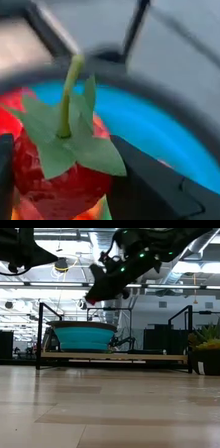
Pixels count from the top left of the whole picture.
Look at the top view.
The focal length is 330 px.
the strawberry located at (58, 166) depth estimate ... 83mm.
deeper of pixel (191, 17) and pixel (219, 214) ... Pixel (191, 17).
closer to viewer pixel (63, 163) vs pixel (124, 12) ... Pixel (63, 163).
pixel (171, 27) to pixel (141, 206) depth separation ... 2084mm.
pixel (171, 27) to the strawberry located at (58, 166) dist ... 2179mm.
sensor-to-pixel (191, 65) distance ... 1944mm.
